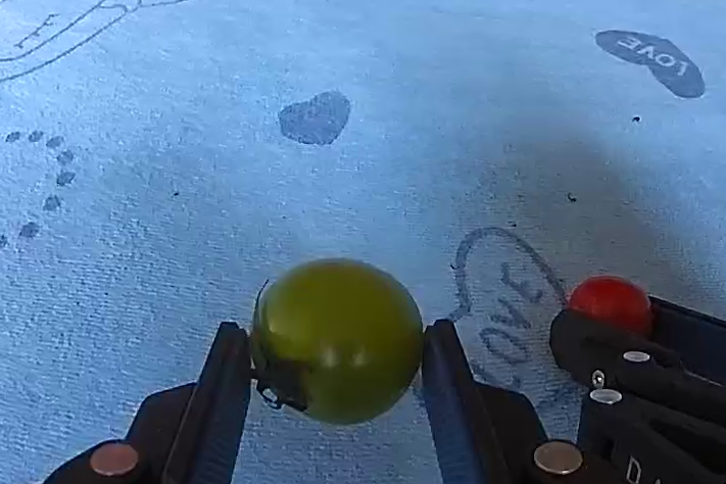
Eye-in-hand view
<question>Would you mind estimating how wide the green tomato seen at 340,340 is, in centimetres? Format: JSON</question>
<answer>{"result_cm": 3.3}</answer>
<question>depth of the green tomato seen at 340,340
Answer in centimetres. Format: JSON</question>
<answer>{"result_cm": 11.3}</answer>
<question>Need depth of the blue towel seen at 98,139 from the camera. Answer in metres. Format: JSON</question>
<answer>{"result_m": 0.250}</answer>
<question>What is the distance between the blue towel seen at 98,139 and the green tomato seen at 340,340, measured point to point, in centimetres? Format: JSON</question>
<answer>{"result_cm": 17.5}</answer>
